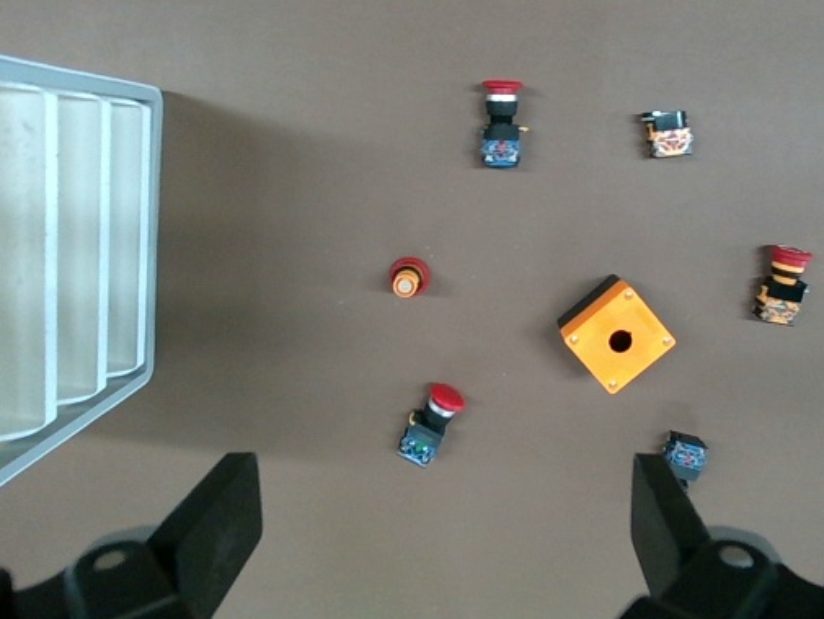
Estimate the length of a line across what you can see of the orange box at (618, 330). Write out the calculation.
Actual size ≈ 7.9 cm
Edge pixels: (581, 362), (647, 306)
Apparent size = √((647 − 581)² + (362 − 306)²) = 87 px
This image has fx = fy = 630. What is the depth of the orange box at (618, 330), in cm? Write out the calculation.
Distance from the camera = focal length × actual size ÷ apparent size = 630 × 7.9 ÷ 87 = 57.2 cm
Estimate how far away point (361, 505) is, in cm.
66.5
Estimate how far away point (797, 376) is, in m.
0.658
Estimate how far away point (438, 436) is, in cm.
62.4
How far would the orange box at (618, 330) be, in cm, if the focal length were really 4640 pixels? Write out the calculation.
Distance from the camera = focal length × actual size ÷ apparent size = 4640 × 7.9 ÷ 87 = 421.3 cm
